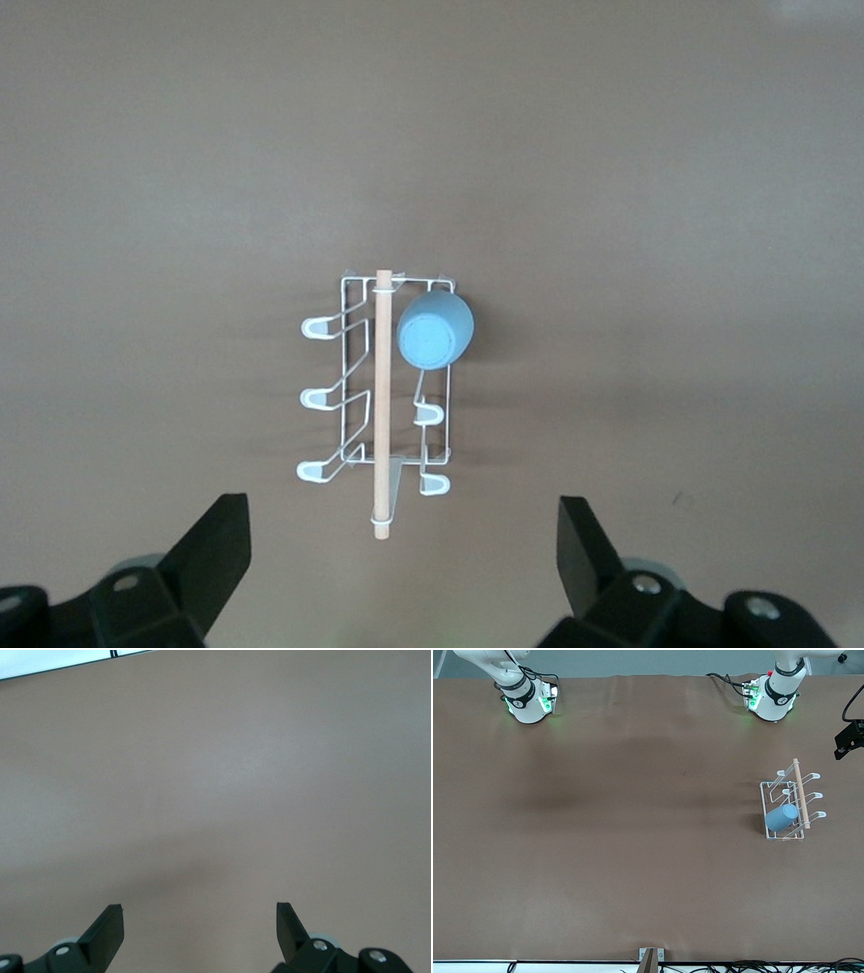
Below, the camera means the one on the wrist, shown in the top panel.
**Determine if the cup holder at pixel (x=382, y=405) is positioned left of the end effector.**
Yes

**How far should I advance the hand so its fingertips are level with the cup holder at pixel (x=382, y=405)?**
30.4 centimeters

